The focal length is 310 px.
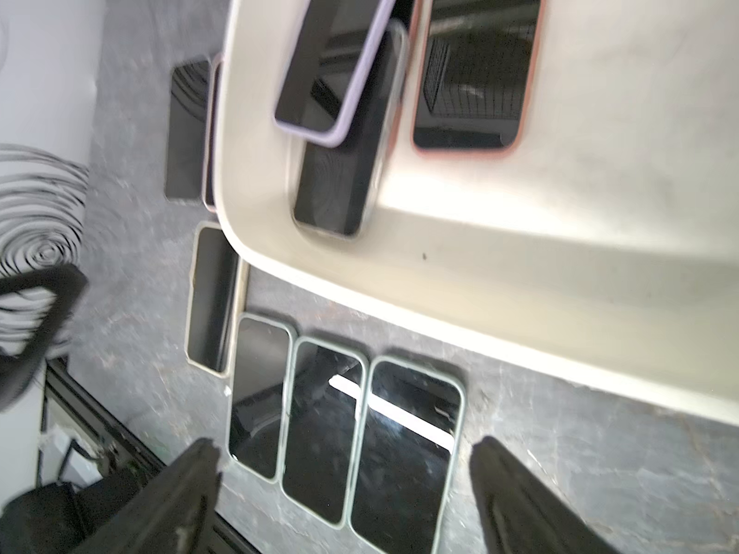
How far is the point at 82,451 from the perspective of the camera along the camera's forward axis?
44.8 centimetres

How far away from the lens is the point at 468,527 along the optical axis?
0.240 m

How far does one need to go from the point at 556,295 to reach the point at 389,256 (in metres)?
0.120

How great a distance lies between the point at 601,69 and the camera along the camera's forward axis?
0.201 meters

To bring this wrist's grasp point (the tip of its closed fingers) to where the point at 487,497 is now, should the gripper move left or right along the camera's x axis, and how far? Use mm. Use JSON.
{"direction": "right", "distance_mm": 40}

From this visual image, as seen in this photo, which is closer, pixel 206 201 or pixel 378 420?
pixel 378 420

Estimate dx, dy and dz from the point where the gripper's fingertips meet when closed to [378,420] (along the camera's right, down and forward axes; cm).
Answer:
(1.3, 6.3, 16.8)

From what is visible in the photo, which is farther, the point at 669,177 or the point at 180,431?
the point at 180,431

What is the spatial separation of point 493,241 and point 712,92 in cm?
12.8

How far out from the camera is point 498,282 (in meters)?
0.229

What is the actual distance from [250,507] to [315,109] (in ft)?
1.250

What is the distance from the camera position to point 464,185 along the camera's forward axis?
0.234m

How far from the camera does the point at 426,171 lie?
0.245 meters

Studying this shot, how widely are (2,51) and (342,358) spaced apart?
0.616m

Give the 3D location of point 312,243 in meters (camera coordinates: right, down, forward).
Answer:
(-0.051, -0.028, 0.269)

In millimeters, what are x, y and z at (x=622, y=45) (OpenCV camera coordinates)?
(150, -129, 196)

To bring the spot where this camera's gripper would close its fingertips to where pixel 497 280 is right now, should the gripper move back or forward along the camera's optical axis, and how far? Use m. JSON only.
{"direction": "forward", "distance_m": 0.134}

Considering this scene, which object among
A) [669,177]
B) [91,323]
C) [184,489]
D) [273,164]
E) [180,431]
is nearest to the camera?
[184,489]

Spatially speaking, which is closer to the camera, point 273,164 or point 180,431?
point 273,164

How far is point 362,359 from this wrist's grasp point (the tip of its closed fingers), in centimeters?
17.4

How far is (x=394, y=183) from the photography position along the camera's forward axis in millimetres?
256

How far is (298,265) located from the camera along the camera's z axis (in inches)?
8.50

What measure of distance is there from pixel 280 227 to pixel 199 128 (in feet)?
0.595

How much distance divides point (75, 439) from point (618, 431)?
71.7cm

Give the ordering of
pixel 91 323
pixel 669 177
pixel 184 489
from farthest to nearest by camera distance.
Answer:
1. pixel 91 323
2. pixel 669 177
3. pixel 184 489

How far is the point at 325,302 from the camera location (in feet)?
0.942

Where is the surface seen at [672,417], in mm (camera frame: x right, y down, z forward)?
(175, 76, 194)
